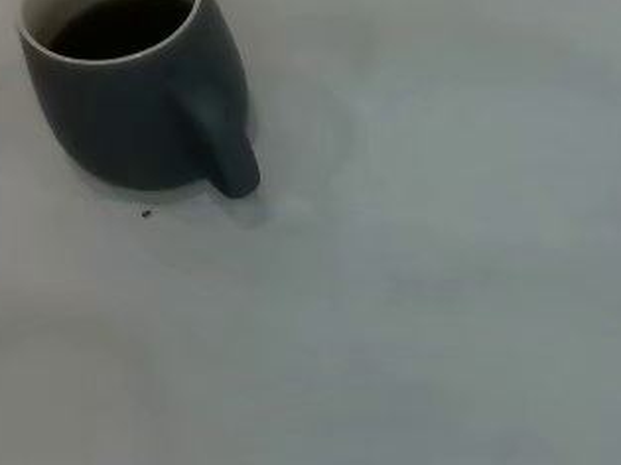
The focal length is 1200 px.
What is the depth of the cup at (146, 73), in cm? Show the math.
Real span ≈ 9.0 cm
Opposite edges: (41, 102), (235, 49)
Apparent span = √((235 - 41)² + (102 - 49)²) = 201 px
Distance from the camera = focal length × real span / apparent span = 1200 × 9.0 / 201 = 53.7 cm
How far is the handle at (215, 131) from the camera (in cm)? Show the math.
Real span ≈ 6.1 cm
Opposite edges: (193, 79), (244, 195)
Apparent span = √((244 - 193)² + (195 - 79)²) = 127 px
Distance from the camera = focal length × real span / apparent span = 1200 × 6.1 / 127 = 57.6 cm
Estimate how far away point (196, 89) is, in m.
0.538
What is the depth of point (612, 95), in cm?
62.0
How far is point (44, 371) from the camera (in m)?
0.533
